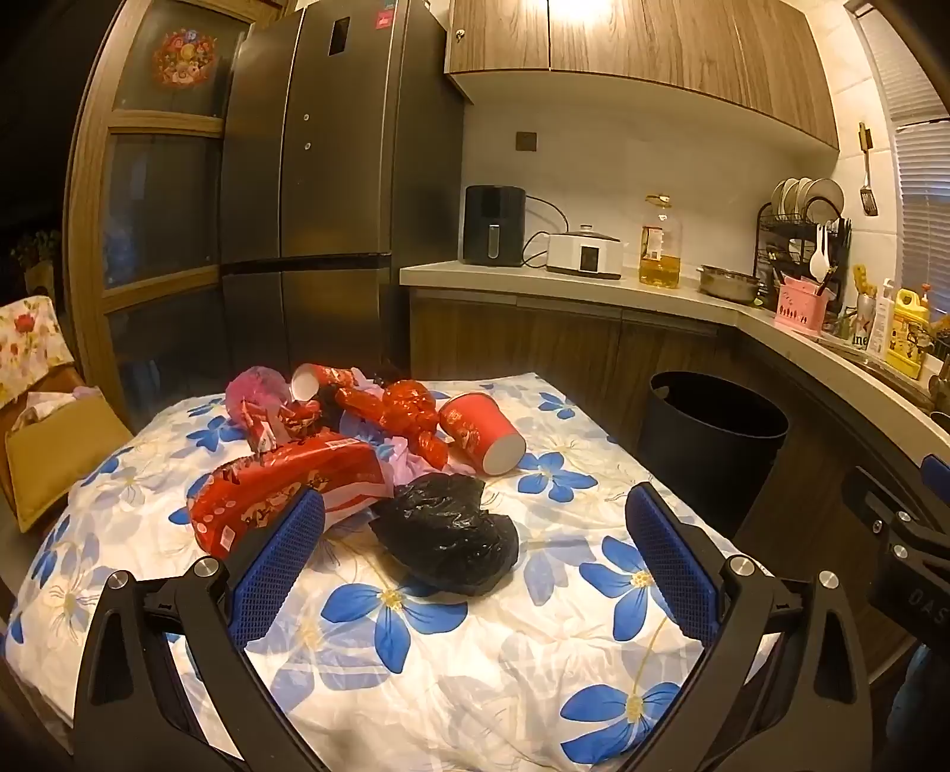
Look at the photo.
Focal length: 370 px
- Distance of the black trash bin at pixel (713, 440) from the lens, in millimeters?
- 352 millimeters
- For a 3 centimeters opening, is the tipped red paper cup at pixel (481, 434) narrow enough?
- nope
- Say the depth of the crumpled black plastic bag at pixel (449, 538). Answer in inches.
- 9.3 inches
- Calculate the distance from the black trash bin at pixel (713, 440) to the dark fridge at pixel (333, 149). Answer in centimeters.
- 108.1 centimeters
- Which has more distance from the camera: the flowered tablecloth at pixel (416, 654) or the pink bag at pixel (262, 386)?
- the pink bag
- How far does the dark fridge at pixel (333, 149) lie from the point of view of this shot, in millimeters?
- 808 millimeters
